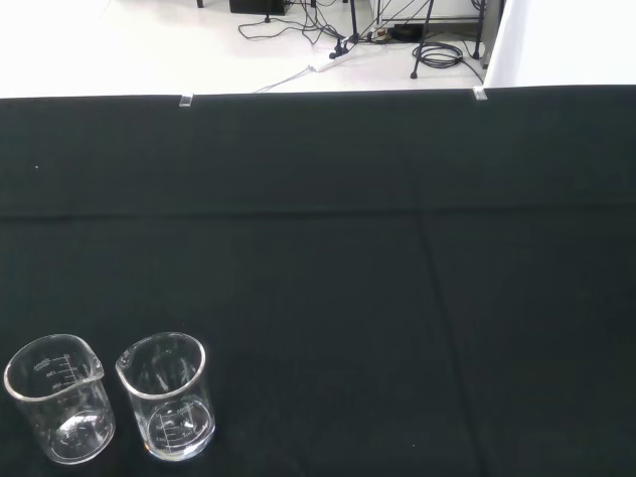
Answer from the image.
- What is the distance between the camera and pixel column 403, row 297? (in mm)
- About 687 mm from the camera.
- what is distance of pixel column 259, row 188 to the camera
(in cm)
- Maybe 84.3 cm.
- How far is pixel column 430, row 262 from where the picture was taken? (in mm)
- Close to 732 mm.
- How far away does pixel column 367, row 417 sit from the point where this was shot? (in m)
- 0.571 m or so.
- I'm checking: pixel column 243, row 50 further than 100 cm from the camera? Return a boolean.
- True
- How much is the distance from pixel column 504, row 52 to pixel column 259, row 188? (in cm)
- I get 130.6 cm.
